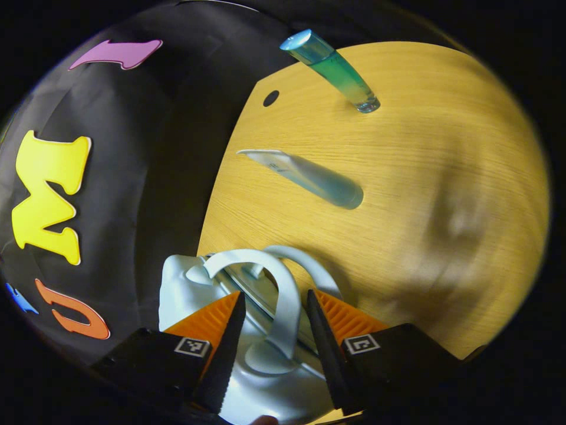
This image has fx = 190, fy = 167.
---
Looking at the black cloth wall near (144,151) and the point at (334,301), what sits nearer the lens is the point at (334,301).
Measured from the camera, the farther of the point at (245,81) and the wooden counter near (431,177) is the point at (245,81).
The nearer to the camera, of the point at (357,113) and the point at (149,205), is the point at (357,113).
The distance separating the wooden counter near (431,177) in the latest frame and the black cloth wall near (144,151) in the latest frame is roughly 18.7 in.
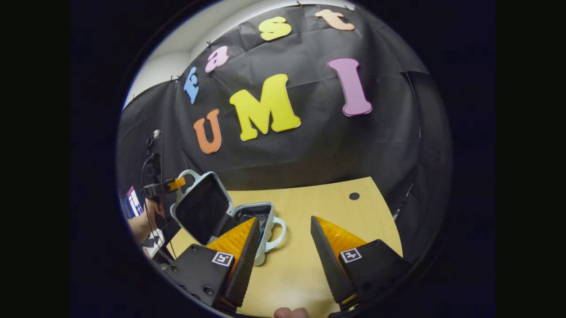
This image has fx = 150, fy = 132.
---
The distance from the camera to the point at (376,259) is 2.4 in.
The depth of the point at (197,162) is 39.5 in.
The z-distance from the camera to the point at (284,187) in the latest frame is 35.2 in.
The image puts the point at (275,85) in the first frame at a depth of 13.1 in.
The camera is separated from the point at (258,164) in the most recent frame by 33.6 in.
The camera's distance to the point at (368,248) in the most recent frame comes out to 2.9 in.
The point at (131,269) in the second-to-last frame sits 12.7 in from the camera.
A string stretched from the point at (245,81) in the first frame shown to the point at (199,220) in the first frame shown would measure 17.4 in.
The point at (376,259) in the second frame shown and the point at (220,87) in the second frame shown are 39.5 in apart.
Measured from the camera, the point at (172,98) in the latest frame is 32.2 in away.
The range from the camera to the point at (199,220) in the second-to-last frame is 16.6 in.
